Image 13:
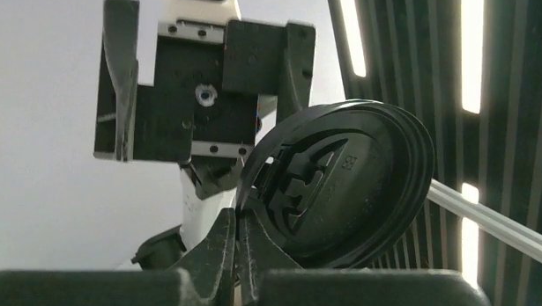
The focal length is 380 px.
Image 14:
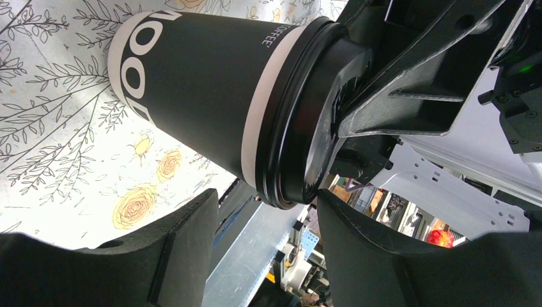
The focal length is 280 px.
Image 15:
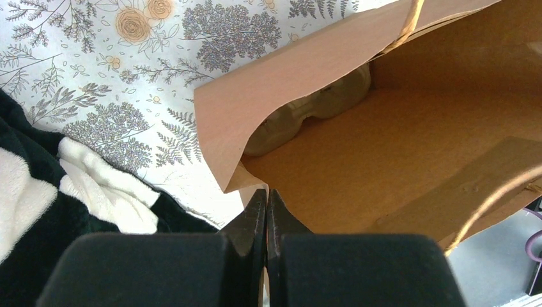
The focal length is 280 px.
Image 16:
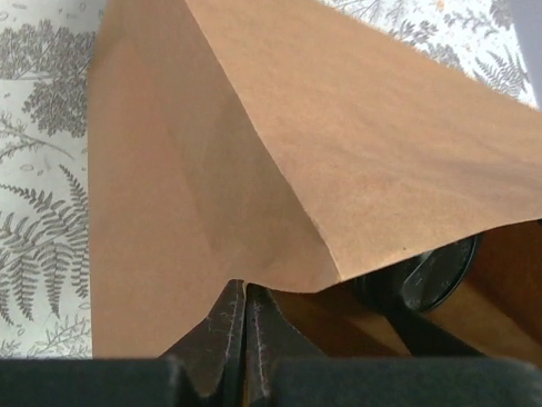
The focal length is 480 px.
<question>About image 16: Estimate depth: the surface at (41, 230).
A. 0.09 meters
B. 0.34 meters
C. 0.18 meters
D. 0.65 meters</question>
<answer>B</answer>
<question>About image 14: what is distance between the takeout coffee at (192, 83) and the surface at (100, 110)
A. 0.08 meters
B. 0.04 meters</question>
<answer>A</answer>
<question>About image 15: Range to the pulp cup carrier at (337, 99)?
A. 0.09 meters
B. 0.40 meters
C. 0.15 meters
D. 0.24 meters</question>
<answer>B</answer>
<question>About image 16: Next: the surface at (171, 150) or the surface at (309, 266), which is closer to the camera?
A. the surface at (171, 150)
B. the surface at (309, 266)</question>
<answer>B</answer>
